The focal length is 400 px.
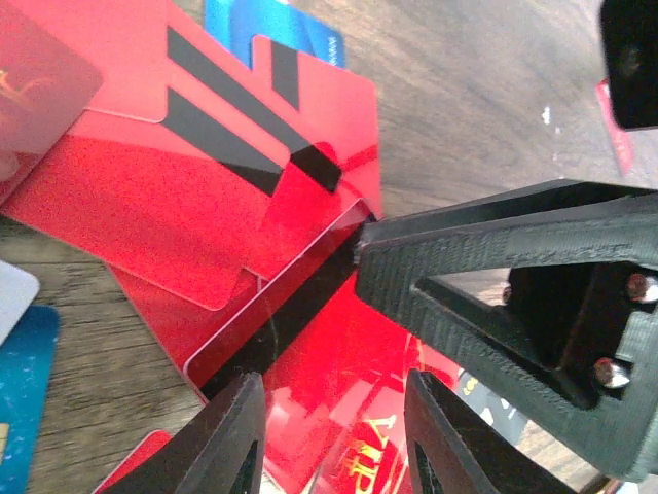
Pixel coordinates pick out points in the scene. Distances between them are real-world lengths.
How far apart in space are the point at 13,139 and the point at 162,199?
31 millimetres

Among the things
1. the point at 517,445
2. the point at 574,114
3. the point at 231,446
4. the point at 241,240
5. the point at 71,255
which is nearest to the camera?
the point at 231,446

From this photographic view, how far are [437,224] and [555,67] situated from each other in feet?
0.772

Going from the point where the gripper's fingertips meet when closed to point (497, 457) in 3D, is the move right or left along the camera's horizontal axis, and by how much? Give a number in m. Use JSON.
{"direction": "right", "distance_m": 0.022}

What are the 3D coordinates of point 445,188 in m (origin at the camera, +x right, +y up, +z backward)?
(0.051, 0.028, -0.183)

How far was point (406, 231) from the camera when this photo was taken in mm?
131

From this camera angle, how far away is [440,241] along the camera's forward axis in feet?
0.325

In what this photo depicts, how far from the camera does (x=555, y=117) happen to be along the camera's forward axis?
10.86 inches

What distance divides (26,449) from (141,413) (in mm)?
22

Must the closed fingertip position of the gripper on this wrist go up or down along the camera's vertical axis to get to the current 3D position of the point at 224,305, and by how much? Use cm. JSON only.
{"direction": "up", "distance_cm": 2.0}

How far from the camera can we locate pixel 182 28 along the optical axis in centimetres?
10.9

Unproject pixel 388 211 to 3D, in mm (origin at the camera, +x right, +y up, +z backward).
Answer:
(21, 15, -157)

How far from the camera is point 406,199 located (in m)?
0.165

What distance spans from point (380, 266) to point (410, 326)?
1.8 centimetres

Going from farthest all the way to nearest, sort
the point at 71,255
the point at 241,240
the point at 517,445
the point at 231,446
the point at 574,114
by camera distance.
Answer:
the point at 574,114 > the point at 517,445 > the point at 241,240 > the point at 71,255 > the point at 231,446

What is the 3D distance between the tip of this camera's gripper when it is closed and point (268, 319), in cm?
3.2

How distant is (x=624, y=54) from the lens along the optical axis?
12.2 cm

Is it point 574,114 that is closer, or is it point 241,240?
point 241,240

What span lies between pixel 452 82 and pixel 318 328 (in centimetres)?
14.4

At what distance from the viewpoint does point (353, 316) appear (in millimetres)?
136

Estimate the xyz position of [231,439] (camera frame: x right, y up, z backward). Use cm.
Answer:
(-1.7, -3.2, -6.8)

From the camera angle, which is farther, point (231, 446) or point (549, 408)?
point (549, 408)

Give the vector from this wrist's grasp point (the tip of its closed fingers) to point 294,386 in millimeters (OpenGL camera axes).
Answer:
(-12, -6, -25)

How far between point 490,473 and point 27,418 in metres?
0.088

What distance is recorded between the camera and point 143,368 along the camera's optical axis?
0.315 ft

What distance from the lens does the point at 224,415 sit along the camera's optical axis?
7.0cm

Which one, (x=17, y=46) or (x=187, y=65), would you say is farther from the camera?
(x=187, y=65)
